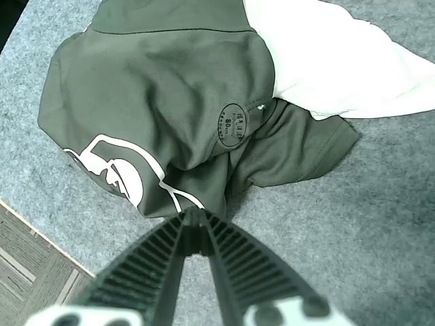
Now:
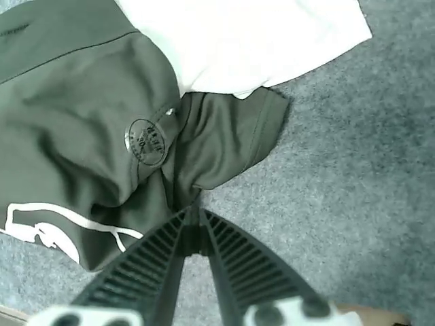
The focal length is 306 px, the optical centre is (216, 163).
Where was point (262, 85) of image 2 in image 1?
[339, 114]
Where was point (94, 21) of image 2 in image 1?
[221, 10]
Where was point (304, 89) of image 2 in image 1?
[375, 131]
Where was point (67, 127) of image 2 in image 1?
[173, 89]
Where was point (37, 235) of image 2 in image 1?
[106, 169]
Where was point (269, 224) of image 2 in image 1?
[301, 236]
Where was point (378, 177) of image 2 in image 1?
[415, 229]
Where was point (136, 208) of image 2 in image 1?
[198, 178]
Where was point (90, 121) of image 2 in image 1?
[192, 91]
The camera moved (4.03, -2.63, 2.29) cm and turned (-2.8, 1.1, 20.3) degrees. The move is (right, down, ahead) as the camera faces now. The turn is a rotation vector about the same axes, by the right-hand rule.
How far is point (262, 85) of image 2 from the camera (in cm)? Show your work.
In image 1: (339, 114)
Lens distortion: small
With the camera's turn undone = (339, 114) rotated by (2.8, -1.1, -20.3) degrees = (306, 60)
Parallax in x = 306 - 262 = 44 px
Pixels from centre = 306 - 216 = 90 px
Depth = (focal length * move right - pixels from centre * move ahead) / parallax = (306 * 4.03 - 90 * 2.29) / 44 = (1233.18 - 206.1) / 44 = 1027.08 / 44 = 23.3 cm
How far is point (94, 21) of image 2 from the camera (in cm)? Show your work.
In image 1: (221, 10)
Lens distortion: small
With the camera's turn undone = (221, 10) rotated by (2.8, -1.1, -20.3) degrees = (158, 0)
Parallax in x = 158 - 94 = 64 px
Pixels from centre = 158 - 216 = -58 px
Depth = (focal length * move right - pixels from centre * move ahead) / parallax = (306 * 4.03 - (-58) * 2.29) / 64 = (1233.18 - (-132.82)) / 64 = 1366 / 64 = 21.3 cm
